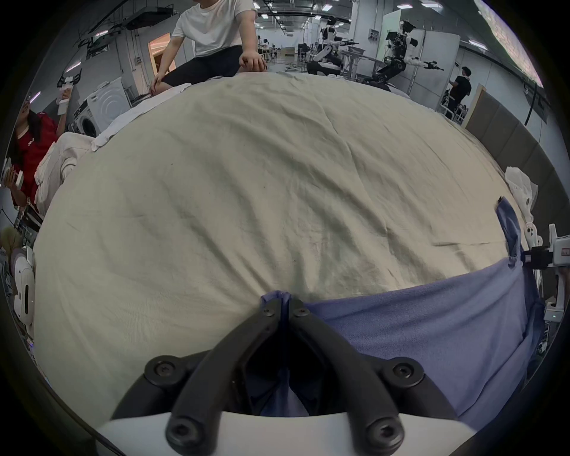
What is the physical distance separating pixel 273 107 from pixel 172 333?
338 mm

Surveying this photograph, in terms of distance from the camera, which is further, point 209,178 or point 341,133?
point 341,133

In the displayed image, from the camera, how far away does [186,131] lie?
20.5 centimetres

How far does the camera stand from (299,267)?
12.7 centimetres

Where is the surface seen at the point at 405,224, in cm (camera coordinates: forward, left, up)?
(13.9, -11.8, 0.4)

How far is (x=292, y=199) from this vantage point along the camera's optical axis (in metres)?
0.148

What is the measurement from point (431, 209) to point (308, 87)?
42.1cm

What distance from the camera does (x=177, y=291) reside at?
0.379 feet

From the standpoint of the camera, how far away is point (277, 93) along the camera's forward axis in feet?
0.969

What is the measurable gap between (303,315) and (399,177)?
0.182 m

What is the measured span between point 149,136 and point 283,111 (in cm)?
24.9

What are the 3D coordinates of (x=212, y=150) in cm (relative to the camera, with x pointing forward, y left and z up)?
(17.1, 8.4, 9.0)

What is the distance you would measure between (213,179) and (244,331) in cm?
13.6

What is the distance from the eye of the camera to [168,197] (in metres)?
0.142

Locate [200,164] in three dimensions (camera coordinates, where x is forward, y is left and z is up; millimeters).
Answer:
(159, 91, 69)

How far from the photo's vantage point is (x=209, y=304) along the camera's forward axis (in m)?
0.116

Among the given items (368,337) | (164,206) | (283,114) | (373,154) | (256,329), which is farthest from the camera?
(283,114)

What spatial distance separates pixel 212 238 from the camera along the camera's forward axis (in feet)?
0.426

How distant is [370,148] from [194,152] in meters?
0.220

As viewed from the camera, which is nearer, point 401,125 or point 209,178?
point 209,178

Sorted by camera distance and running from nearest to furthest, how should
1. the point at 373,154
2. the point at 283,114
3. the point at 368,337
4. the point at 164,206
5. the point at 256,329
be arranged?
1. the point at 256,329
2. the point at 368,337
3. the point at 164,206
4. the point at 373,154
5. the point at 283,114

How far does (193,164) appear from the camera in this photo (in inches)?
6.30
